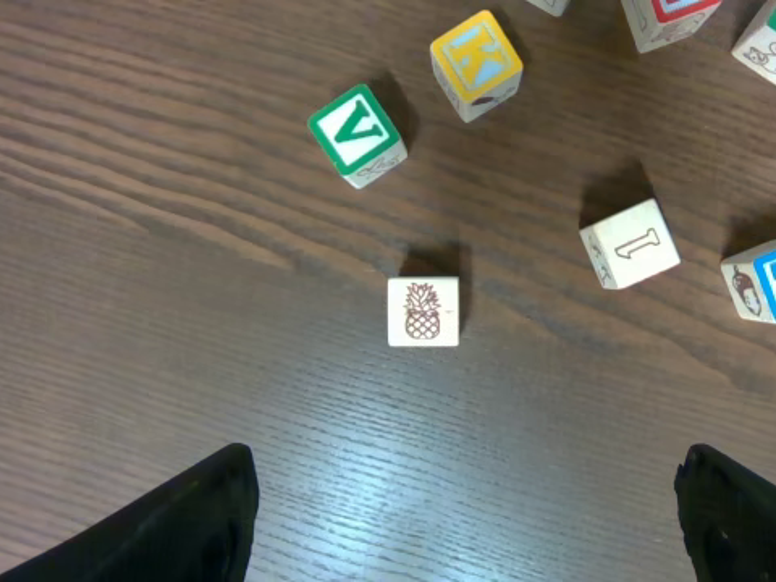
Question: If the photo is rotated 90 degrees clockwise, which ends up farther right: the pineapple block located at (421,296) or the green-lettered cube located at (353,128)?
Answer: The green-lettered cube

Question: When the yellow-topped cube located at (479,67) is pulled away from the green-lettered cube located at (353,128), which side of the yellow-topped cube located at (479,67) goes first, right or left?
Answer: Right

Question: Which way, left or right in the image, would the yellow-topped cube located at (479,67) be shoved if the green-lettered cube located at (353,128) were pushed straight into it?
Answer: Right

